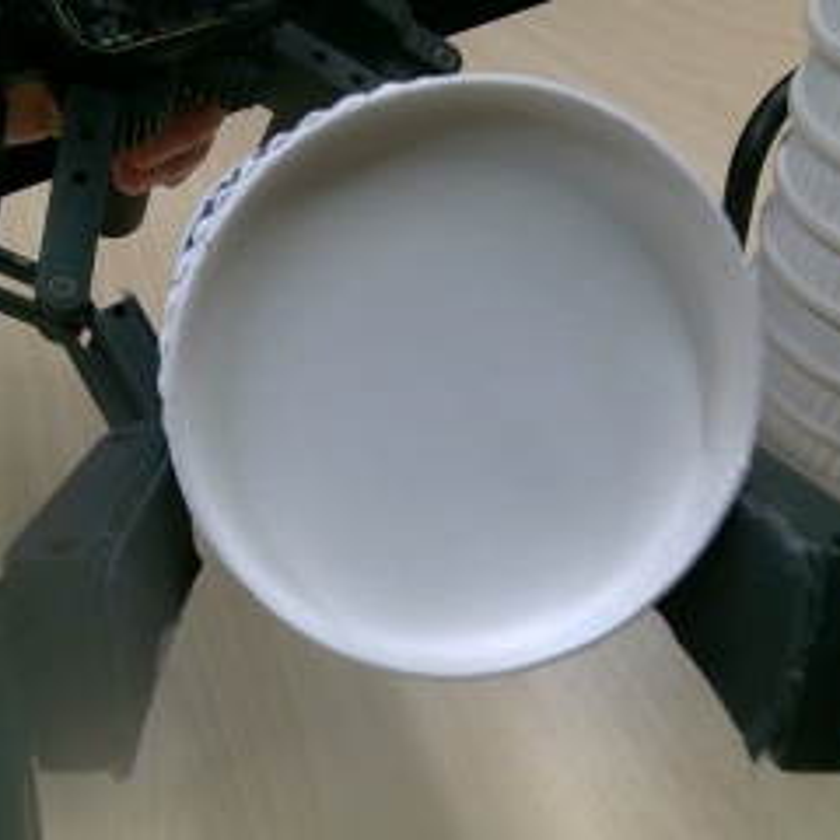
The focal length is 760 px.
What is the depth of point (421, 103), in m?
0.07
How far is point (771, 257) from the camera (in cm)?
16.0
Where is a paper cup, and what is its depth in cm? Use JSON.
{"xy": [463, 351], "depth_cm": 7.7}
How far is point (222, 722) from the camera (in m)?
0.22
